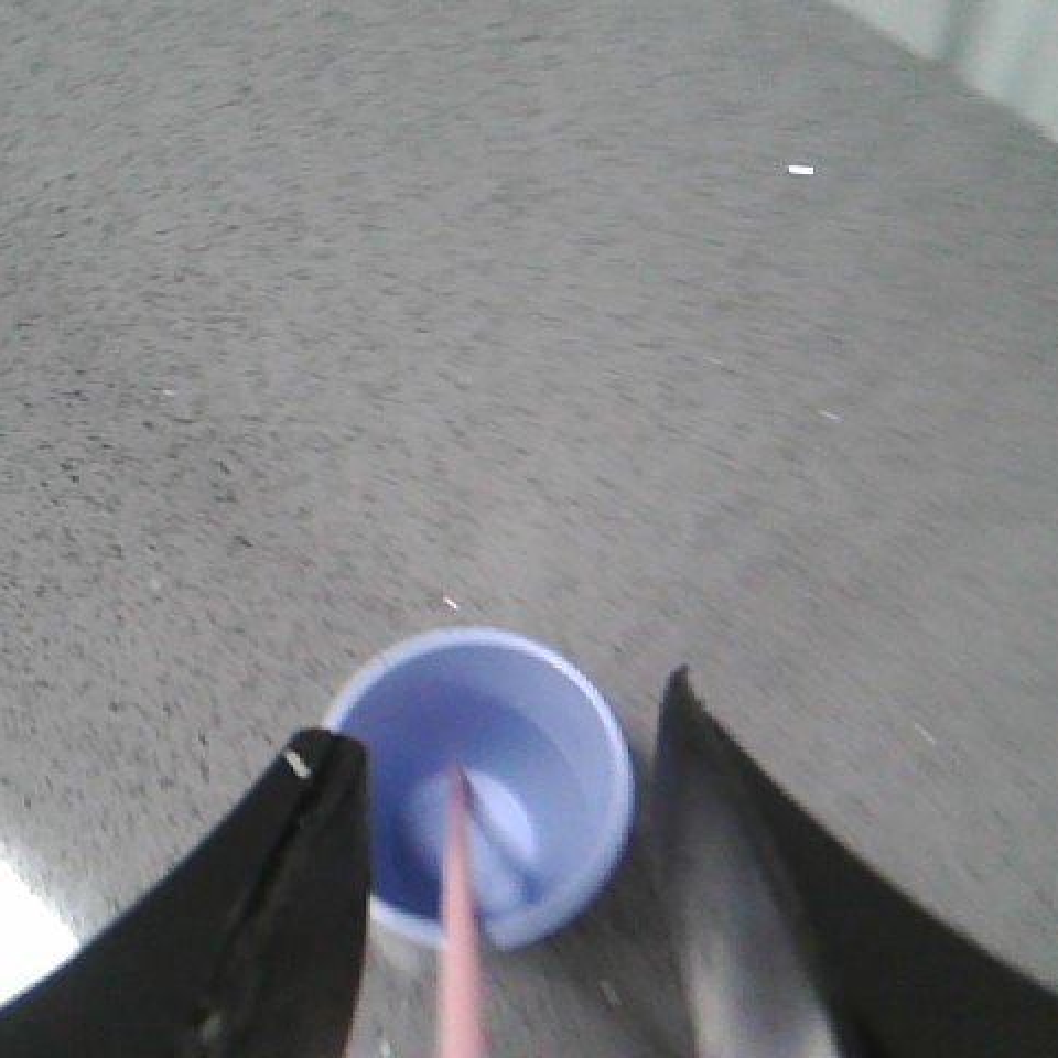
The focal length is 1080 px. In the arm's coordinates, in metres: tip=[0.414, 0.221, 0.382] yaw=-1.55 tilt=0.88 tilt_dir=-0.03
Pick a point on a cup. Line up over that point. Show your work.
Cup: pixel (565, 702)
Going straight down, the gripper lands at: (481, 945)
Gap right in the picture ≈ 0.025 m
Gap up in the picture ≈ 0.067 m
Picture right, in the arm's axes = (cos(yaw), sin(yaw)) = (cos(-1.55), sin(-1.55)) = (0.021, -1.000)
Picture up, in the arm's axes = (-sin(yaw), cos(yaw)) = (1.000, 0.021)
Move = gap right · picture right + gap up · picture up = 0.025 · (0.021, -1.000) + 0.067 · (1.000, 0.021) = (0.068, -0.024) m
New position = tip + move = (0.414, 0.221) + (0.068, -0.024) = (0.482, 0.197) m
Length of the move = √(0.068² + (-0.024)²) = 0.072 m
Lined up to begin with (within 0.02 m)? 0.072 ≥ 0.02, so no
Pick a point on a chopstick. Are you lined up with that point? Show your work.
Chopstick: pixel (459, 904)
Going straight down, the gripper lands at: (481, 945)
Gap right in the picture ≈ -0.004 m
Gap up in the picture ≈ 0.011 m
Picture right, in the arm's axes = (cos(yaw), sin(yaw)) = (cos(-1.55), sin(-1.55)) = (0.021, -1.000)
Picture up, in the arm's axes = (-sin(yaw), cos(yaw)) = (1.000, 0.021)
Move = gap right · picture right + gap up · picture up = -0.004 · (0.021, -1.000) + 0.011 · (1.000, 0.021) = (0.011, 0.004) m
New position = tip + move = (0.414, 0.221) + (0.011, 0.004) = (0.425, 0.225) m
Length of the move = √(0.011² + 0.004²) = 0.012 m
Lined up (within 0.02 m)? 0.012 < 0.02, so yes
